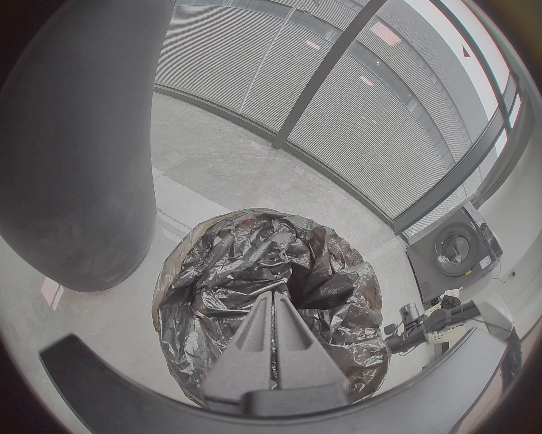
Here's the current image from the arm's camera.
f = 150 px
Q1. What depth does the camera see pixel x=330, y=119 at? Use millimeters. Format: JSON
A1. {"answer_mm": 886}

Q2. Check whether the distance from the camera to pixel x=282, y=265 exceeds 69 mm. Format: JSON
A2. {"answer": true}

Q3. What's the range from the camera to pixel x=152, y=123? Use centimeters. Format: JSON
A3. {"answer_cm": 57.0}

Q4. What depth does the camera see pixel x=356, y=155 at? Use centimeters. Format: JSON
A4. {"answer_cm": 101.1}

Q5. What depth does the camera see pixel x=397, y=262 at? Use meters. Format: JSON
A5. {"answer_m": 0.903}

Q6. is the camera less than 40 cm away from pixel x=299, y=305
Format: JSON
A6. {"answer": true}

